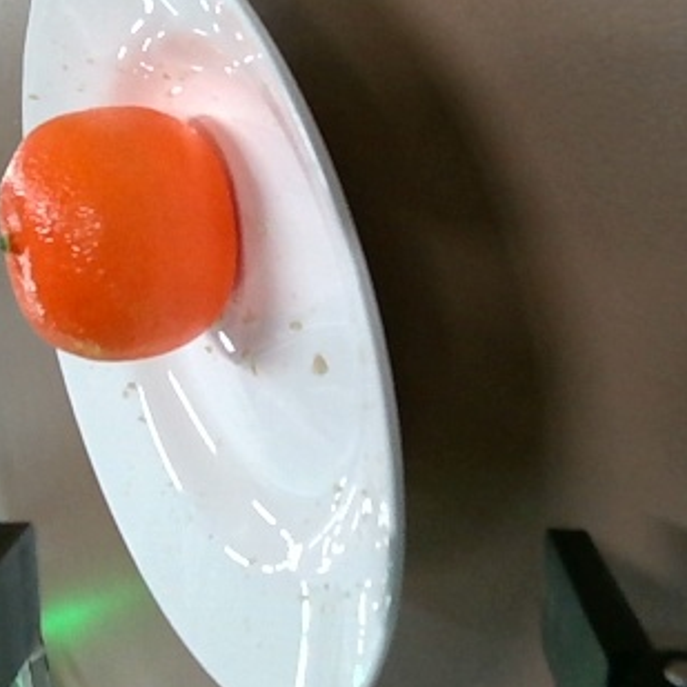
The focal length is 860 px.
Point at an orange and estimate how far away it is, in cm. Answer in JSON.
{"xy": [118, 232], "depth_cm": 21.8}
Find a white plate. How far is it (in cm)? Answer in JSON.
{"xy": [243, 447], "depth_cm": 27.2}
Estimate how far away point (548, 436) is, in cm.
16.7
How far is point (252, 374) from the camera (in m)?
0.258
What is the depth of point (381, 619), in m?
0.167
